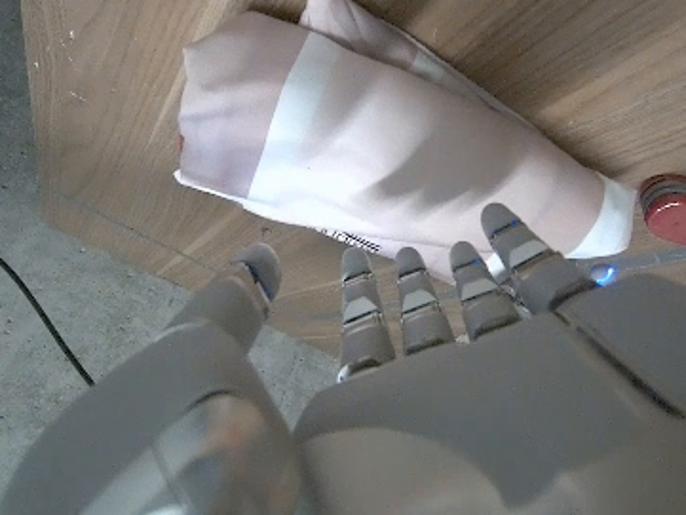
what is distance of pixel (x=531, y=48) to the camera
22cm, roughly.

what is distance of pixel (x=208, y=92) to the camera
23cm, roughly.

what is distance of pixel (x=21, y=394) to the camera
84cm, roughly.

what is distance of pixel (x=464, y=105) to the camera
23cm, roughly.

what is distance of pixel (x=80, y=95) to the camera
41cm, roughly.

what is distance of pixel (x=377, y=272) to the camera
54cm, roughly.

